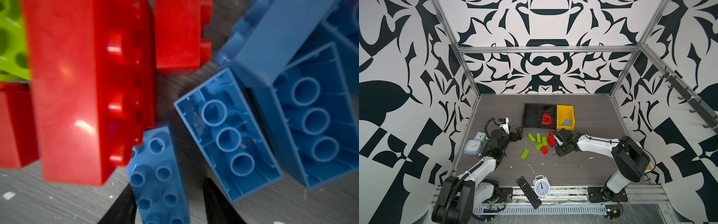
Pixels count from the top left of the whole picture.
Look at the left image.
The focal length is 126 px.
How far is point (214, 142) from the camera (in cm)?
7.7
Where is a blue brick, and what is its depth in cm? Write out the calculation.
Position in the image: (155, 168)
Edges: (129, 183), (179, 172)
Span in pixels = sqrt((179 - 129)**2 + (183 - 172)**2) = 51 px
Real span ~ 3.0 cm
Distance = focal length * real span / span in pixels = 126 * 3.0 / 51 = 7.4 cm
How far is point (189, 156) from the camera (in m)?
0.093
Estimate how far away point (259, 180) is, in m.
0.071
